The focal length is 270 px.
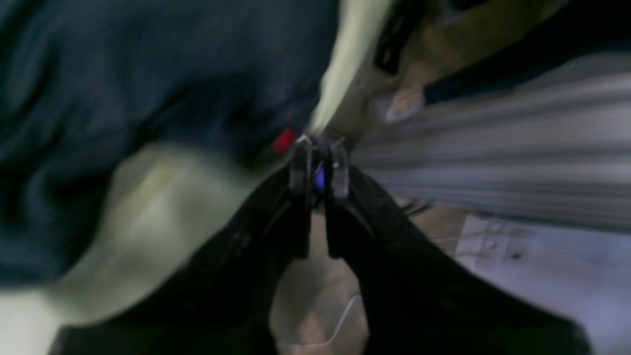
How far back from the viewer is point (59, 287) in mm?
114

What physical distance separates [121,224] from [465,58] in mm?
1531

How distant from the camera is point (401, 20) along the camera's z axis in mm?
1105

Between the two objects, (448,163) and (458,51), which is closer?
(448,163)

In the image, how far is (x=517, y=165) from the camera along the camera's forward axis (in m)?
0.169

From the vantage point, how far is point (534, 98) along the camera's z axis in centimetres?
16.9

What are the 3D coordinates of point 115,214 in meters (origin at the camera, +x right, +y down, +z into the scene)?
(-0.095, 0.016, 0.123)

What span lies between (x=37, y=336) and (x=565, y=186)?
0.880ft

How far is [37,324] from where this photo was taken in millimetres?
109

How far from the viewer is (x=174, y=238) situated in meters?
0.130

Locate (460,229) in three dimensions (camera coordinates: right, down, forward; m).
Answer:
(0.587, 0.204, 1.122)

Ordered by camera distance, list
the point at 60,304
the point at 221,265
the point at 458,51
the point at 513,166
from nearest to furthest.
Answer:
the point at 221,265
the point at 60,304
the point at 513,166
the point at 458,51

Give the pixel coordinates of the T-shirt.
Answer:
(123, 73)

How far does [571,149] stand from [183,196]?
21.0 cm

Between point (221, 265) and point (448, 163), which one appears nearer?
point (221, 265)

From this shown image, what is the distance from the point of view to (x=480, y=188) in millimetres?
190

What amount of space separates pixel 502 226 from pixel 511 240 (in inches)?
2.56

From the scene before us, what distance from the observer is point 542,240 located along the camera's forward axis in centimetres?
89.3
